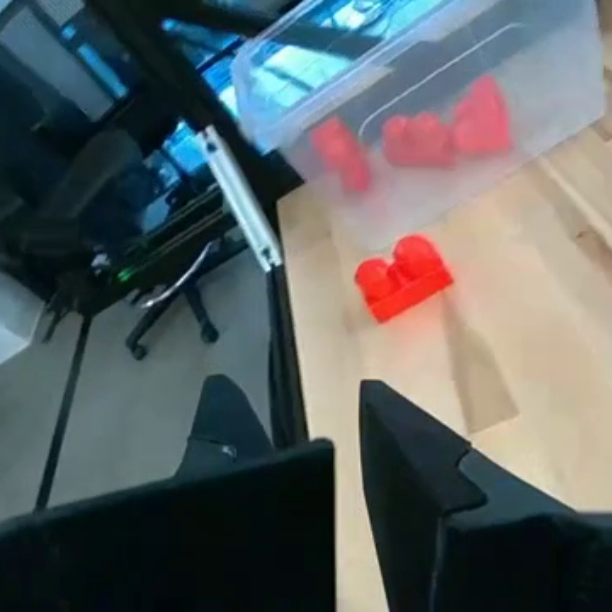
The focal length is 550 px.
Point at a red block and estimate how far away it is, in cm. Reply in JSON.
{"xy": [396, 286], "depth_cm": 39.1}
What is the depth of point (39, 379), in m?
2.551
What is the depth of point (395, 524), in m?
0.083
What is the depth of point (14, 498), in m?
2.061
